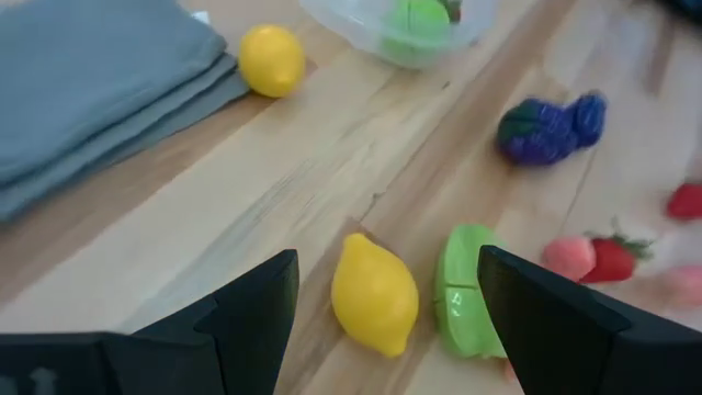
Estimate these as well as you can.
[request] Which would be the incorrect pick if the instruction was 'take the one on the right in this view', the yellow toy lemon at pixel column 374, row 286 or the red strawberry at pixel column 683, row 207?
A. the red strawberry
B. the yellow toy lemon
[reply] B
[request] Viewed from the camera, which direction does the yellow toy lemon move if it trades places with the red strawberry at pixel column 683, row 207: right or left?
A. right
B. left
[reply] A
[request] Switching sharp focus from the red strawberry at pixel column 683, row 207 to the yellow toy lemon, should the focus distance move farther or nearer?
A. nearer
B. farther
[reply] A
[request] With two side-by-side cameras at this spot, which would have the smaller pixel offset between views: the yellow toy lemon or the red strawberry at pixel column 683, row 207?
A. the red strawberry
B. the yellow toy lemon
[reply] A
